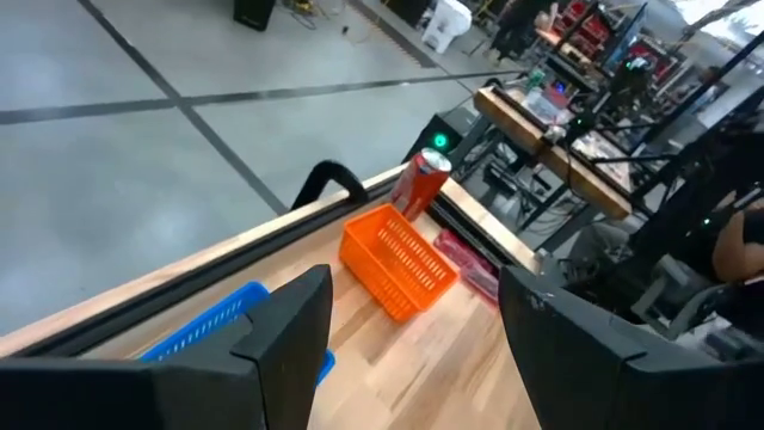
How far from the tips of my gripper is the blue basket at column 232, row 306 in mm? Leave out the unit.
300

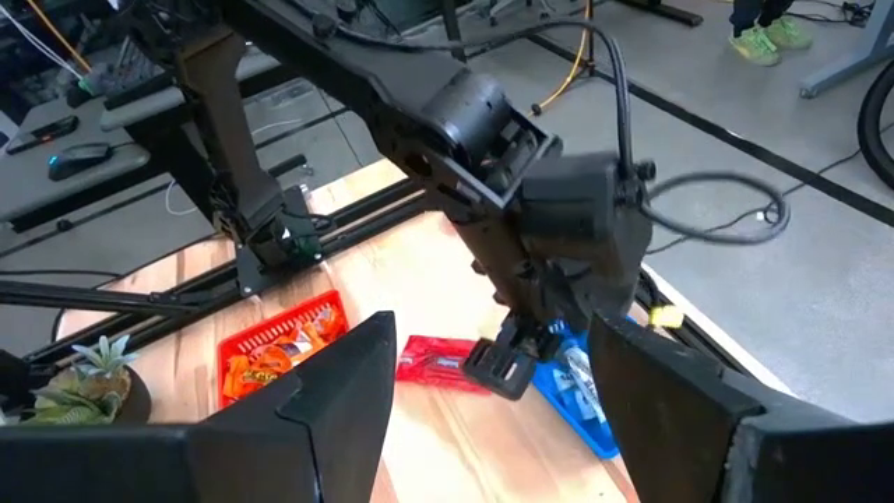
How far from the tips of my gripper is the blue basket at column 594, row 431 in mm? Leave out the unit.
342

